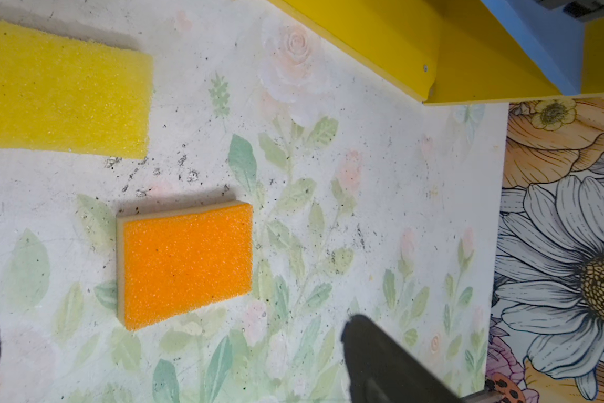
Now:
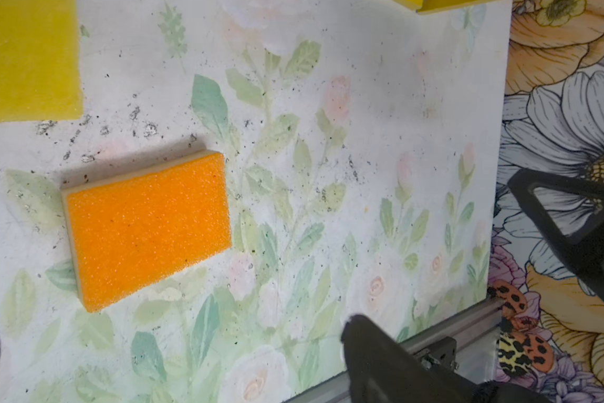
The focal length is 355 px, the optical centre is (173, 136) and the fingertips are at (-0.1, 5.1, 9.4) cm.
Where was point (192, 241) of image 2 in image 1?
[219, 279]
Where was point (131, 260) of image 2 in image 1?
[168, 288]
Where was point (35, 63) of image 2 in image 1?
[117, 110]
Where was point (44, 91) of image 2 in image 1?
[121, 133]
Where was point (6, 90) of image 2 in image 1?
[94, 128]
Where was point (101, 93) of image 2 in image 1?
[158, 140]
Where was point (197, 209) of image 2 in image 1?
[226, 251]
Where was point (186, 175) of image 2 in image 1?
[220, 220]
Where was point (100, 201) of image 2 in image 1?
[150, 231]
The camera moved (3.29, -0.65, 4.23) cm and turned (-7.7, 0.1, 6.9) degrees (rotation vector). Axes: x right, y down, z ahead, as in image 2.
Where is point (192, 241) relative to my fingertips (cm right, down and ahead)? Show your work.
Match in image 1: (219, 279)
Lens distortion: small
With the camera's turn undone = (219, 279) rotated by (7.7, -0.1, -6.9) degrees = (230, 220)
Disparity in x = 230 - 192 = 38 px
Pixels from centre = 230 - 173 = 57 px
Depth = (focal length * move right - pixels from centre * move ahead) / disparity = (355 * 3.29 - 57 * 4.23) / 38 = (1167.95 - 241.11) / 38 = 926.84 / 38 = 24.4 cm
Right of the camera ≈ 1.3 cm
Down from the camera ≈ 6.7 cm
Offset = (right, down, depth) - fingertips = (1.3, 6.7, 24.4) - (-0.1, 5.1, 9.4) = (1.4, 1.6, 15.0) cm
Is that point where the fingertips would close? no
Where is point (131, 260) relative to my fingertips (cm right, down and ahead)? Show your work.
Match in image 1: (168, 288)
Lens distortion: small
With the camera's turn undone = (168, 288) rotated by (7.7, -0.1, -6.9) degrees = (182, 234)
Disparity in x = 182 - 131 = 51 px
Pixels from centre = 182 - 173 = 9 px
Depth = (focal length * move right - pixels from centre * move ahead) / disparity = (355 * 3.29 - 9 * 4.23) / 51 = (1167.95 - 38.07) / 51 = 1129.88 / 51 = 22.2 cm
Right of the camera ≈ -2.6 cm
Down from the camera ≈ 7.2 cm
Offset = (right, down, depth) - fingertips = (-2.6, 7.2, 22.2) - (-0.1, 5.1, 9.4) = (-2.5, 2.1, 12.8) cm
Is that point where the fingertips would close? no
